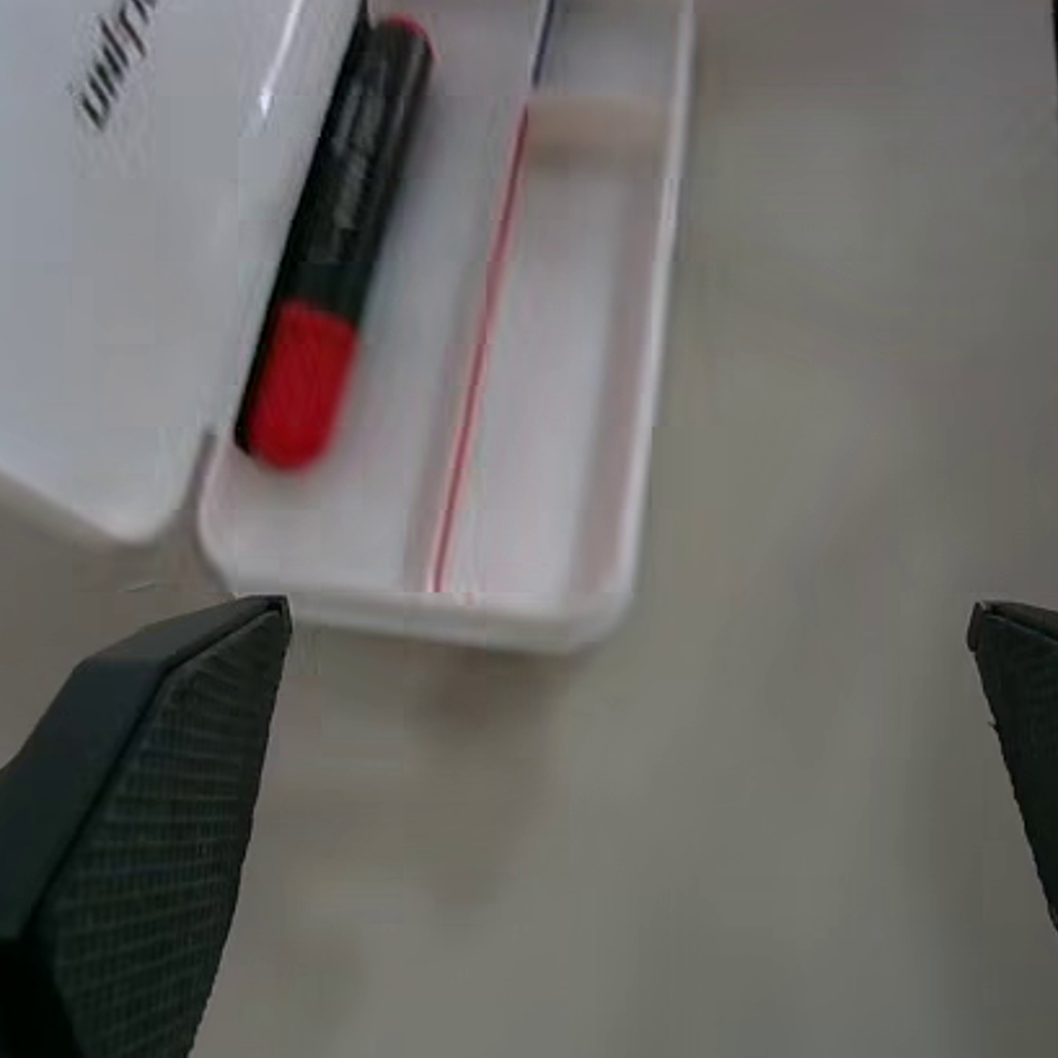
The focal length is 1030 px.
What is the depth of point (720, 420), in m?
0.217
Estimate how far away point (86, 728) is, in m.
0.068
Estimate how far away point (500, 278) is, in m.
0.234
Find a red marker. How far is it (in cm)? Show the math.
Location: (332, 241)
Endpoints: (293, 226), (378, 250)
Span in pixels = √((378 - 293)² + (250 - 226)²) = 88 px
Actual span ≈ 1.9 cm
Depth = focal length · actual span / span in pixels = 1030 · 1.9 / 88 = 22.2 cm
